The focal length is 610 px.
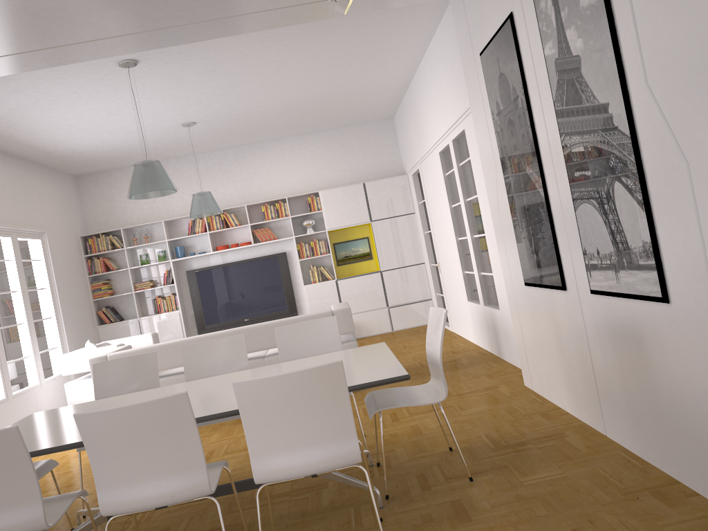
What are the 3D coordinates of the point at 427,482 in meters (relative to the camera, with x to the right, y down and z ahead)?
(0.42, 1.31, 3.49)

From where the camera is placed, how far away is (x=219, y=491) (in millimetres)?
3547

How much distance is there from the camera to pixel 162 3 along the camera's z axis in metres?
4.26

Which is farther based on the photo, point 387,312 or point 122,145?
point 387,312

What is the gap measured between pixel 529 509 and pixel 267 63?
16.7 feet

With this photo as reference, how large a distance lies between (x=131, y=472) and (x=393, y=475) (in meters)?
1.67

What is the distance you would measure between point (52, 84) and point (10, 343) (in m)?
3.20

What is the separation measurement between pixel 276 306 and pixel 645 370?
7.57 m

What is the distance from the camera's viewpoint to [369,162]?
10370 mm

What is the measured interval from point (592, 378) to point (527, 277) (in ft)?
3.28

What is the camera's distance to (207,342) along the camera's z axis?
15.1 ft

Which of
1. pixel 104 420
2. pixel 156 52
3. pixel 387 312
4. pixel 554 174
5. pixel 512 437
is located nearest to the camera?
pixel 104 420

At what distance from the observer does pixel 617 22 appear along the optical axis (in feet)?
8.79

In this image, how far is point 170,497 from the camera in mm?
2590

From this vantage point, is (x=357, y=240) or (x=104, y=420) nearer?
(x=104, y=420)

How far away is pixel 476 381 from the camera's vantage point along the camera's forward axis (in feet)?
18.4

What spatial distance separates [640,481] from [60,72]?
5.59 meters

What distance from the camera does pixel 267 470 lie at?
263 centimetres

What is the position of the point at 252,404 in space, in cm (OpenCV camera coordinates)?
(-43, 64, 259)

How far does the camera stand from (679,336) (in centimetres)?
267

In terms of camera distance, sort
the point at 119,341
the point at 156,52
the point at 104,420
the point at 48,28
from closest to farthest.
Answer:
the point at 104,420 → the point at 48,28 → the point at 156,52 → the point at 119,341

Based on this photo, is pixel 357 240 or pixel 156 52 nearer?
pixel 156 52

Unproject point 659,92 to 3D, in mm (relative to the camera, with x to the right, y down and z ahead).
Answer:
(1231, -647, 2472)
